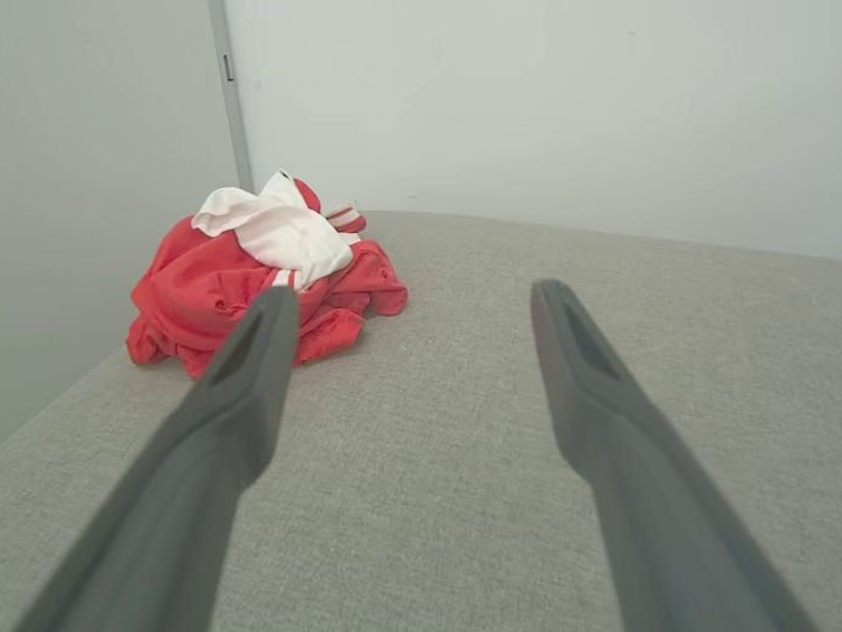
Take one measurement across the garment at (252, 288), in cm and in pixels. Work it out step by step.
True size ≈ 16.5 cm
Edge pixels: (128, 335), (375, 242)
Size in pixels = sqrt((375 - 128)^2 + (335 - 242)^2) = 264 px
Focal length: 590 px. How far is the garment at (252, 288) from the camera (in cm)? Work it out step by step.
Distance = focal length * true size / size in pixels = 590 * 16.5 / 264 = 36.9 cm
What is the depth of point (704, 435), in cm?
28.8
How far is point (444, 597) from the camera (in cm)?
22.8
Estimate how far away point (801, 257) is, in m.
0.472
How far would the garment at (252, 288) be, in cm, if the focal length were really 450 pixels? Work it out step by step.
Distance = focal length * true size / size in pixels = 450 * 16.5 / 264 = 28.1 cm
